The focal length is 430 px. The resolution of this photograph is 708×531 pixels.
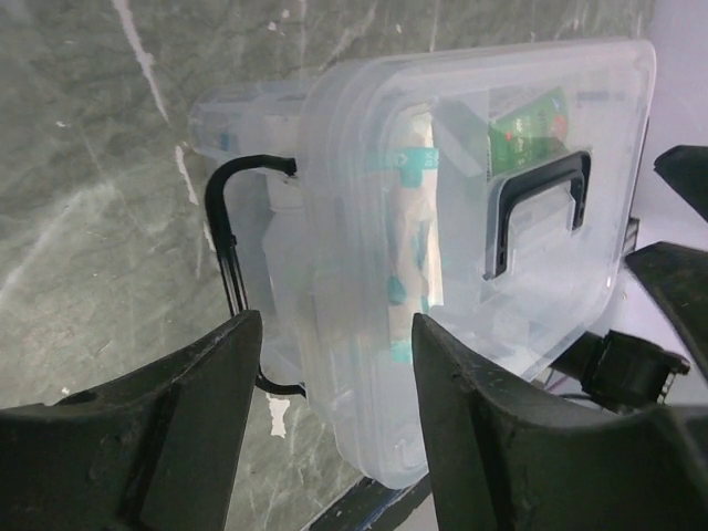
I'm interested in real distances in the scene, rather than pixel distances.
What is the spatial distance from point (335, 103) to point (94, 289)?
0.520 ft

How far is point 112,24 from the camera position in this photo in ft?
0.589

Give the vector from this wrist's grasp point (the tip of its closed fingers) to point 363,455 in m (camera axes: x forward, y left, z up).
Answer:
(0.017, -0.003, -0.053)

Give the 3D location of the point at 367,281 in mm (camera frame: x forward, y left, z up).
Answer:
(139, -5, -4)

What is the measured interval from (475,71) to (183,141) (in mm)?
142

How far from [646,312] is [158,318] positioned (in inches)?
32.09

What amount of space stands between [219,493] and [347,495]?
32.3 cm

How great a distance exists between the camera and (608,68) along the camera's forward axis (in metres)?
0.203

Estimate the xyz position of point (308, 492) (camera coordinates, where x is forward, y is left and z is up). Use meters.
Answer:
(0.353, 0.037, -0.184)

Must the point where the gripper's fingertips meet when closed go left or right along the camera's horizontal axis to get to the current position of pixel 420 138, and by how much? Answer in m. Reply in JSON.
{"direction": "right", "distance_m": 0.020}

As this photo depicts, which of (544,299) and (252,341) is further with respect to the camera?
(544,299)

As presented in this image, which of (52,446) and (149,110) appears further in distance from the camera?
(149,110)

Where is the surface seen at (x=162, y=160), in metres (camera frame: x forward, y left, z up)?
(0.208, 0.092, 0.052)

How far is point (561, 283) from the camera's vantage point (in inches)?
9.31

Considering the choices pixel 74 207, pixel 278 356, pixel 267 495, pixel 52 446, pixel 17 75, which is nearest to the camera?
pixel 52 446

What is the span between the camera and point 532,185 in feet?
0.579

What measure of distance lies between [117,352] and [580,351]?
492 mm

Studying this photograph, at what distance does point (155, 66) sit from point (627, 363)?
1.695ft

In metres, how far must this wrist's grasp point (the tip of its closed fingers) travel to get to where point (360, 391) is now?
0.026

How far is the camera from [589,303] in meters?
0.273

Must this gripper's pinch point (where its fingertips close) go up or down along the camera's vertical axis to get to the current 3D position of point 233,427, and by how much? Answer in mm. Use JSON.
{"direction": "down", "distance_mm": 24}

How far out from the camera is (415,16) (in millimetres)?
282

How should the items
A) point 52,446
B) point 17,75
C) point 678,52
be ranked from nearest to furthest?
point 52,446, point 17,75, point 678,52

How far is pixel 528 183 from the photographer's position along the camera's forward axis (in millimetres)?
174

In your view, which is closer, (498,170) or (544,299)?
(498,170)

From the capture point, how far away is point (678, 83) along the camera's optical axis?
22.59 inches

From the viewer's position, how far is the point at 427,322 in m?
0.128
